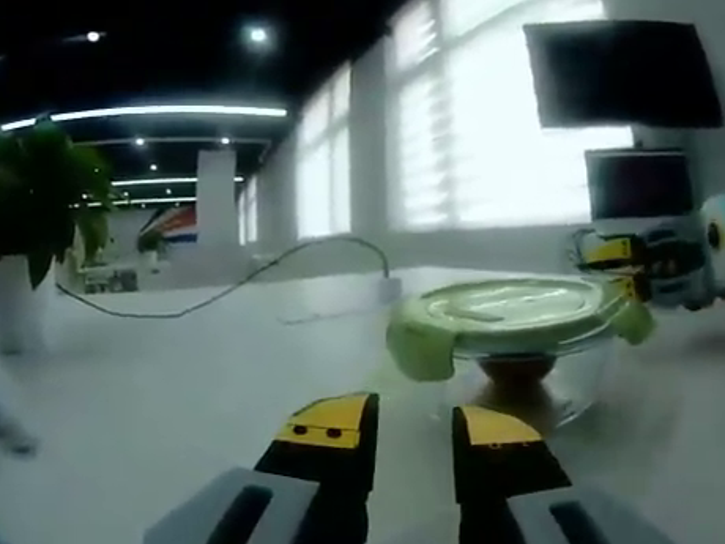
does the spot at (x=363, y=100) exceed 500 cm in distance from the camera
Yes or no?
No
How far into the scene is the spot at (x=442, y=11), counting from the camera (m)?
1.743 m
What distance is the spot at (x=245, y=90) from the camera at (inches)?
142.0 in
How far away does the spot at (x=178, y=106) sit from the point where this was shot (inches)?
130.9 in
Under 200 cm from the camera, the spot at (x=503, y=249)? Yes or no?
Yes
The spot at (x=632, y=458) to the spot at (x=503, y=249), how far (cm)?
155.1 cm
